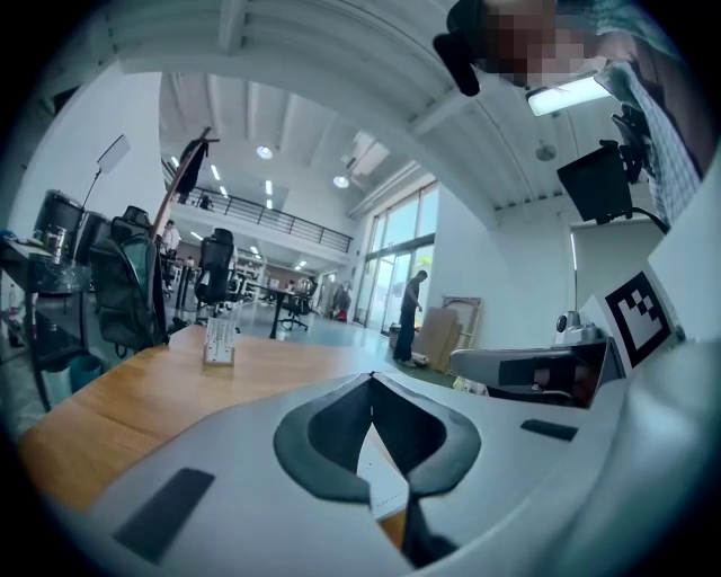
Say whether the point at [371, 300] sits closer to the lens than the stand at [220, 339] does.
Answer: no
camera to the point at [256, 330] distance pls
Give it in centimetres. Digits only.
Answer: 231.8
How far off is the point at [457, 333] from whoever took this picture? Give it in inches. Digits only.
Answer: 96.8
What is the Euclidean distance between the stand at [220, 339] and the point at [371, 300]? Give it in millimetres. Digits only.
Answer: 5048
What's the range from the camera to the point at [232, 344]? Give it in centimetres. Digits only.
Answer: 45.8
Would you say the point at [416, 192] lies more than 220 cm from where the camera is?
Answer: yes
